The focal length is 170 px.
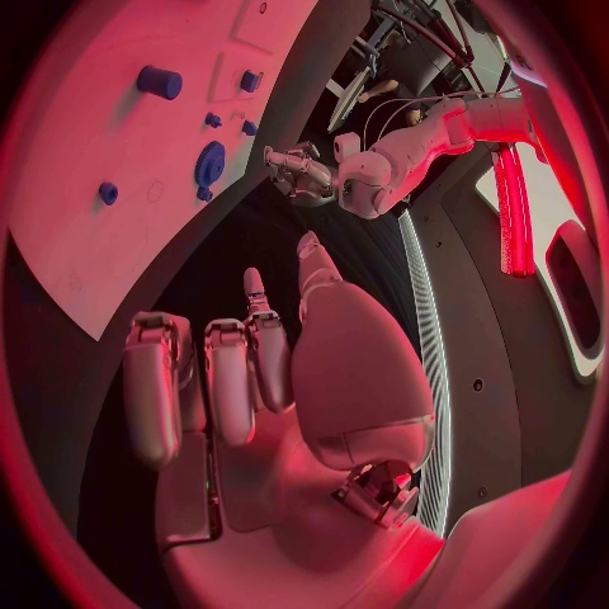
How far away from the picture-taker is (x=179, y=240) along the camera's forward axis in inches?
9.99

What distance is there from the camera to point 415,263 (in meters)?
1.915

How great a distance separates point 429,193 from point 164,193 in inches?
134.76

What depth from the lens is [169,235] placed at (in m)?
0.205

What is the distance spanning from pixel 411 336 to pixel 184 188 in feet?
5.361

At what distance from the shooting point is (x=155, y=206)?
0.148 meters

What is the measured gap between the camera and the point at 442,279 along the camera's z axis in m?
1.444

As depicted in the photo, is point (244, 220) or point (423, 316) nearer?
point (244, 220)

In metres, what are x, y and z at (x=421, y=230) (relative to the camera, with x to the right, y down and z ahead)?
(1.811, -0.879, 2.069)

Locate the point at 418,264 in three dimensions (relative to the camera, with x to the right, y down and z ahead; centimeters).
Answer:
(151.2, -40.7, 186.0)

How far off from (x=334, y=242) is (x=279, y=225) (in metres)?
0.418

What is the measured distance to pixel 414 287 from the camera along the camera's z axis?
69.13 inches

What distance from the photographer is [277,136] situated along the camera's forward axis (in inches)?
15.51

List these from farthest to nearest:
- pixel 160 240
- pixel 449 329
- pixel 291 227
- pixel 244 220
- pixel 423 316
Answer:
1. pixel 423 316
2. pixel 449 329
3. pixel 291 227
4. pixel 244 220
5. pixel 160 240

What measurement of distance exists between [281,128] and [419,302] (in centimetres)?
185.8

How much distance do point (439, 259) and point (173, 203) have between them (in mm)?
2286

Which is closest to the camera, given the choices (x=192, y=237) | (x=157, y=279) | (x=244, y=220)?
(x=157, y=279)

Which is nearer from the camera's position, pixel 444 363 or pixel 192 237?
pixel 192 237

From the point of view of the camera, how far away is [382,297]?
4.040 feet

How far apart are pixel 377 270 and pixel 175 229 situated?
4.706ft

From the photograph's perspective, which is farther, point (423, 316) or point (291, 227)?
point (423, 316)

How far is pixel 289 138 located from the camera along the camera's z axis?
1.644 feet

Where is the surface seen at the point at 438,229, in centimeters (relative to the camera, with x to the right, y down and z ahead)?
(183.5, -79.8, 174.3)
